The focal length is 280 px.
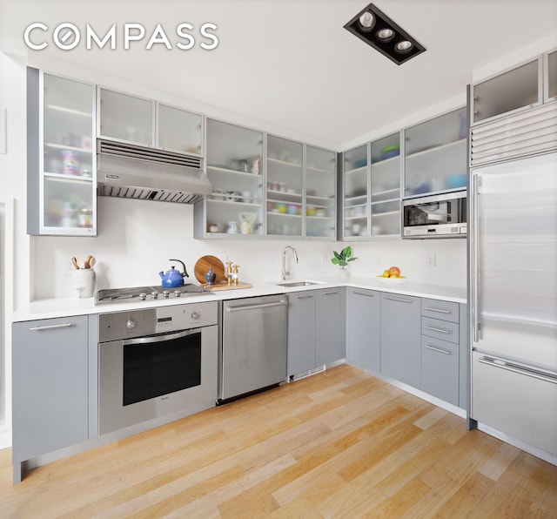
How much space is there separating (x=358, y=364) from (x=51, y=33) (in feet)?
11.8

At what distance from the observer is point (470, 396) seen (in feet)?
6.66

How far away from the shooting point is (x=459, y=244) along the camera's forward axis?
2680mm

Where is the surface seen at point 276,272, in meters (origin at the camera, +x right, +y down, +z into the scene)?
(-0.03, 0.15, 3.30)

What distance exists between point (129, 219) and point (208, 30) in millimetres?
1521

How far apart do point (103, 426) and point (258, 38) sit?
8.57ft

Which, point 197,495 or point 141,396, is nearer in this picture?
point 197,495

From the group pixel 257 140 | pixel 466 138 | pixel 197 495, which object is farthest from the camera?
pixel 257 140

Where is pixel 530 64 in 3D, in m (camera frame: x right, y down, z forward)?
(1.56, -1.21, 1.75)

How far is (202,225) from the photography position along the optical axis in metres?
2.52

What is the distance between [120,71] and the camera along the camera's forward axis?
6.73 feet

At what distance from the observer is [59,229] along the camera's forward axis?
1.92 metres

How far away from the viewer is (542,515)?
4.50ft

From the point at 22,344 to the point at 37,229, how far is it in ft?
2.47

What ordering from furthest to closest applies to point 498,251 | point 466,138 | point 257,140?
point 257,140
point 466,138
point 498,251

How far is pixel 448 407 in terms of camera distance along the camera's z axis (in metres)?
2.27

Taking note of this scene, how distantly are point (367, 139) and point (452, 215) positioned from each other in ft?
4.43

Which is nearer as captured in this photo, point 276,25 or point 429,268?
point 276,25

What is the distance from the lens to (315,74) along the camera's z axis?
2096 mm

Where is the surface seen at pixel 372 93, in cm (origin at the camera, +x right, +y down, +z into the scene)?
(79, -138, 236)

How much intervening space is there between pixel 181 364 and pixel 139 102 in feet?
6.65

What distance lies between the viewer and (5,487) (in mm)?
1543

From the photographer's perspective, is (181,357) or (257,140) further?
(257,140)
